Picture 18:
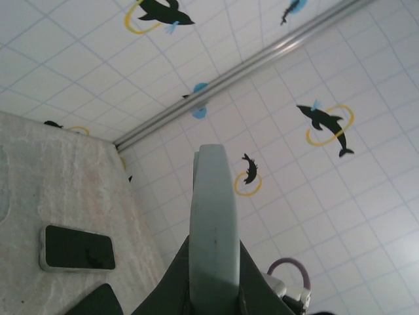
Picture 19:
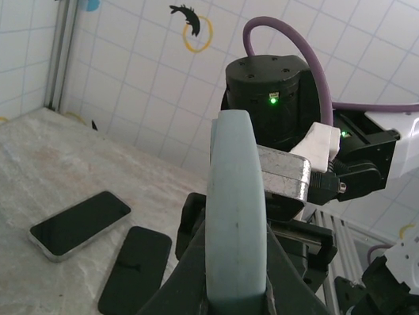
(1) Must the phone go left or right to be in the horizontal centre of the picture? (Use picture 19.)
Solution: right
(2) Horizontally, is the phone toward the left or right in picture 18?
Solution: left
